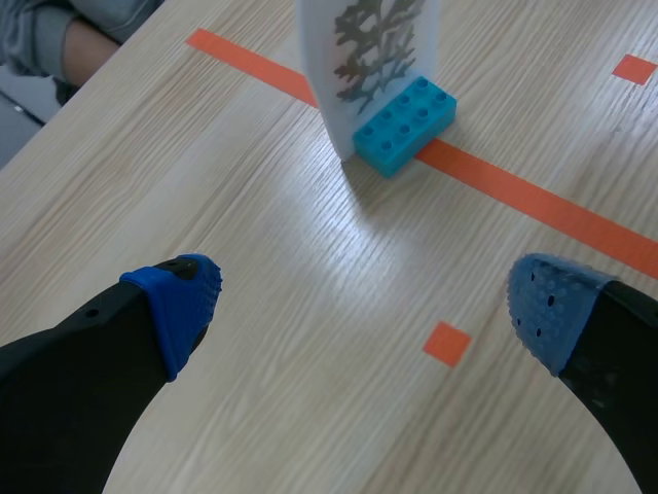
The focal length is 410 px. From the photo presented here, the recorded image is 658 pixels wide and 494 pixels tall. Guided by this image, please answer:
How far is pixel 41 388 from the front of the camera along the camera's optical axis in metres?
0.064

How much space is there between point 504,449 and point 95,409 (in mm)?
196

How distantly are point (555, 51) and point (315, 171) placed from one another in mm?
181

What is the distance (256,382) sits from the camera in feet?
0.796

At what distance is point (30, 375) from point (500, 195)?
24.3cm

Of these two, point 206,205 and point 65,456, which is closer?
point 65,456

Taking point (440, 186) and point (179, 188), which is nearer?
point (440, 186)

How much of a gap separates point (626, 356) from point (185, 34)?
0.406 m

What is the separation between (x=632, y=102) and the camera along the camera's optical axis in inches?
9.70

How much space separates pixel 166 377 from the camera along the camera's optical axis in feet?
0.321

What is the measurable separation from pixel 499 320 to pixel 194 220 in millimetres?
213

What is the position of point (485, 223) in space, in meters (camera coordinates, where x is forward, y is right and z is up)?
(0.242, 0.092, 0.019)

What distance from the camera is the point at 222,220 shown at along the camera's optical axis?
0.286 metres

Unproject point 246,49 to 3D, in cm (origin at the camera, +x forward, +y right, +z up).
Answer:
(33.7, -7.2, 17.3)

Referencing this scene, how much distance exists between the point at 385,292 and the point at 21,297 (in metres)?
0.278

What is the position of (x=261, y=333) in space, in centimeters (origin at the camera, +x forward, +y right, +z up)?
(25.2, -4.4, -4.9)

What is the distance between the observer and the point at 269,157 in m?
0.295

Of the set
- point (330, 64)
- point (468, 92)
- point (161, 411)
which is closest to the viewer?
point (330, 64)

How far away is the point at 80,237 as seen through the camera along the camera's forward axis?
0.312m

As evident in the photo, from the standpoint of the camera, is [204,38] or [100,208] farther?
[204,38]

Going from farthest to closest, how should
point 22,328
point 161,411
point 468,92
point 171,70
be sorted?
point 171,70
point 22,328
point 468,92
point 161,411

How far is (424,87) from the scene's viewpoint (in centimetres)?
25.6

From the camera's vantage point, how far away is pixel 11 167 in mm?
358
